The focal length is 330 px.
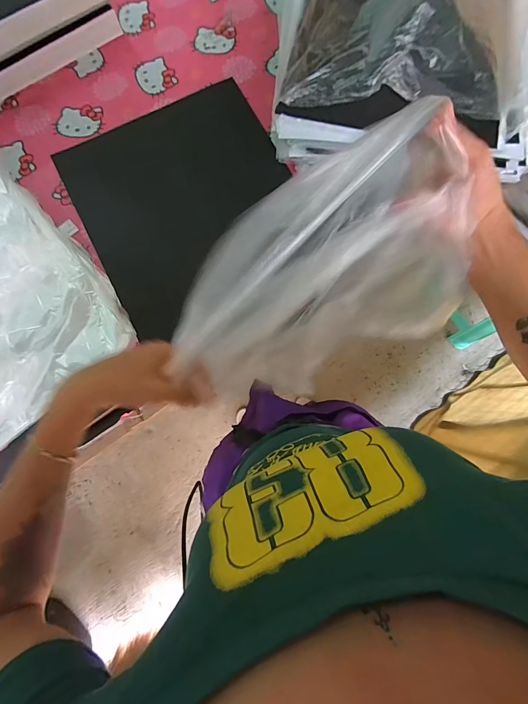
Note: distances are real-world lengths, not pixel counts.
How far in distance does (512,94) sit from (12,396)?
0.962m

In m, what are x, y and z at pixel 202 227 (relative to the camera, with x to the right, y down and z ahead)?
(-0.111, -0.226, 0.605)

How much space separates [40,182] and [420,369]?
1482mm

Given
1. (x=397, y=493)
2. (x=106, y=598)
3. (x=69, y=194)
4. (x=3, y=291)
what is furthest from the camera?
(x=106, y=598)

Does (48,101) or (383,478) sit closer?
(383,478)

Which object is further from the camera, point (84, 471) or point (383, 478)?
point (84, 471)

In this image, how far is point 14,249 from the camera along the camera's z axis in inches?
21.53

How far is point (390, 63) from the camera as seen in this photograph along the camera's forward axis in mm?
548

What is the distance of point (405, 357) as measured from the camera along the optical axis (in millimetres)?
1493

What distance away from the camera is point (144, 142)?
1.896ft

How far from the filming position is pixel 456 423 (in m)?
1.036

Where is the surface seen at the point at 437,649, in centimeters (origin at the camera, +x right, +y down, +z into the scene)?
(7.6, 13.1, 14.7)

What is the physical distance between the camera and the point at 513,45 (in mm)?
568

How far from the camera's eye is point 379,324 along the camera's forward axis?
37.2cm

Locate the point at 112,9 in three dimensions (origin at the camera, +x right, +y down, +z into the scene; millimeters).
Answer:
(-306, -688, 672)

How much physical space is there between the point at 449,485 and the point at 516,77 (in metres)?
0.712

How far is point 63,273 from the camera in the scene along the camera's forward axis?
0.560 meters

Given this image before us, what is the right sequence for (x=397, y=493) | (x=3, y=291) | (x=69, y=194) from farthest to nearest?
(x=69, y=194) → (x=3, y=291) → (x=397, y=493)

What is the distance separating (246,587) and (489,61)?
755mm

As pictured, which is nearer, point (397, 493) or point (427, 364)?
point (397, 493)

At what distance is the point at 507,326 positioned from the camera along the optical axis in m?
0.359

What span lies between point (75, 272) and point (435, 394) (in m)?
1.470

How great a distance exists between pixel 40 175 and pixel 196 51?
1.314 feet
